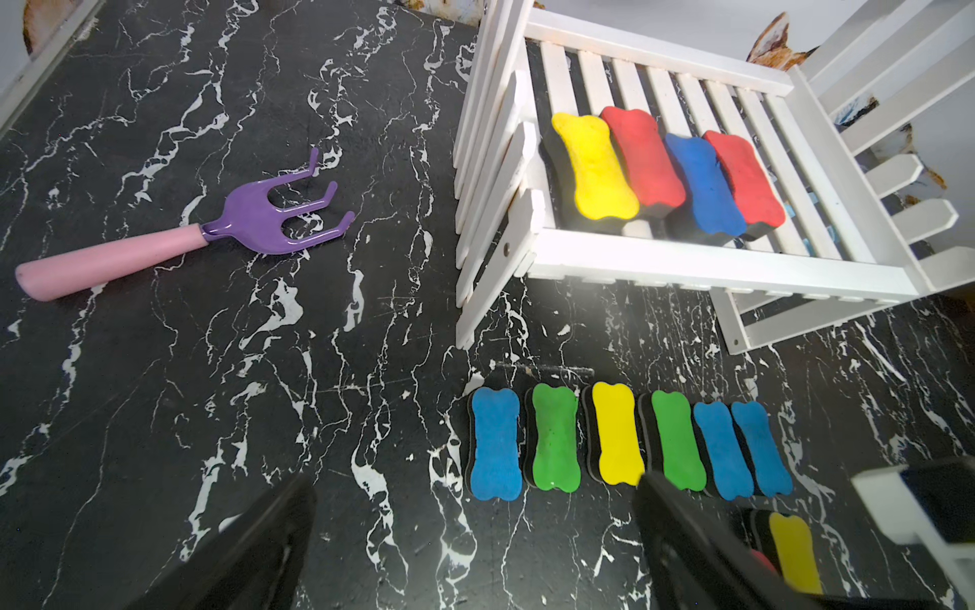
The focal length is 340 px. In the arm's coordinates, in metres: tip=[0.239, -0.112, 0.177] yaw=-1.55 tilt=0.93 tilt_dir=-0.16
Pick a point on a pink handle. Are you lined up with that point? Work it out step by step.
Pink handle: at (158, 248)
Spot straight below the gripper: (420, 478)
Gap right in the image: about -0.203 m
Gap up in the image: about 0.142 m
Image right, in the arm's axes = (cos(yaw), sin(yaw)) = (cos(-1.55), sin(-1.55)) = (0.021, -1.000)
Image up, in the arm's axes = (-sin(yaw), cos(yaw)) = (1.000, 0.021)
Move = gap right * image right + gap up * image up = -0.203 * (0.021, -1.000) + 0.142 * (1.000, 0.021) = (0.138, 0.206) m
Target = tip + move = (0.239, -0.112) + (0.138, 0.206) = (0.377, 0.094) m
Length of the move = sqrt(0.138^2 + 0.206^2) = 0.248 m
Lined up (within 0.02 m)? 0.248 >= 0.02, so no
